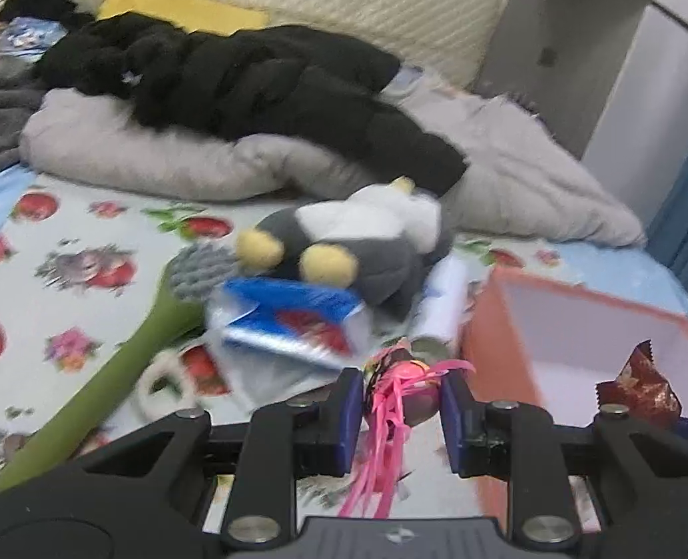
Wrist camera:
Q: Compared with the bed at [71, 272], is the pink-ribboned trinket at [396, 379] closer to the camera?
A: yes
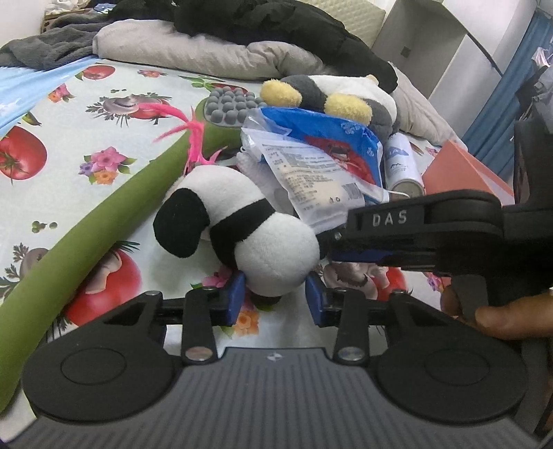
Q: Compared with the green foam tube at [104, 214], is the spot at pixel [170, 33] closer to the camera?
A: no
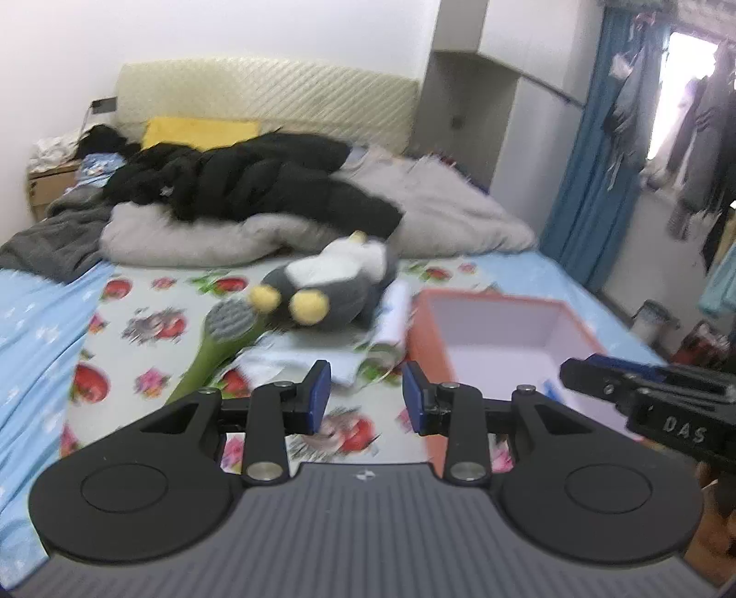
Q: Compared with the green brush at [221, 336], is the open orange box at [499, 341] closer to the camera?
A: no
